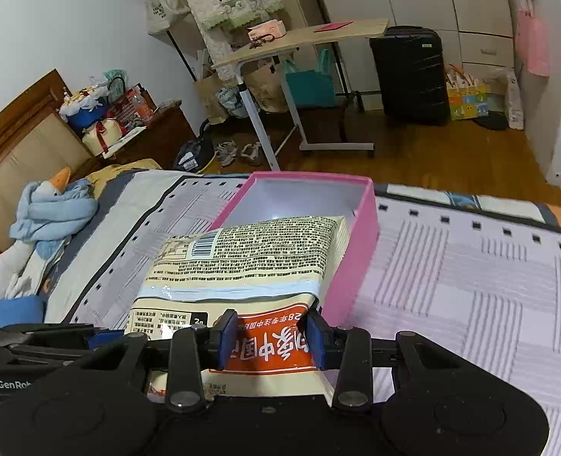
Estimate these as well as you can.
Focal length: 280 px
- Depth reading at the spot at column 186, row 322? Use cm. Leave out the unit.
= 14.3
- Checking: how far is the spot at column 292, row 135 from my camera right now? Use cm. Leave out the unit.
= 136.3
- Compare the spot at column 242, row 145 with the spot at column 463, row 235: which one is closer to the camera?
= spot at column 463, row 235
- More than 100cm between the camera and the spot at column 146, row 220? (Y/N)
= N
- What depth does the camera see the spot at column 58, row 102 at? Use cm. Leave out the unit.
= 95.5
- how far between the spot at column 292, row 135 and the spot at column 146, row 220
Use cm. Leave out the unit.
= 89.3
- How far is the spot at column 375, row 69 from where the picture was taken? Use cm. Leave out the unit.
= 136.1
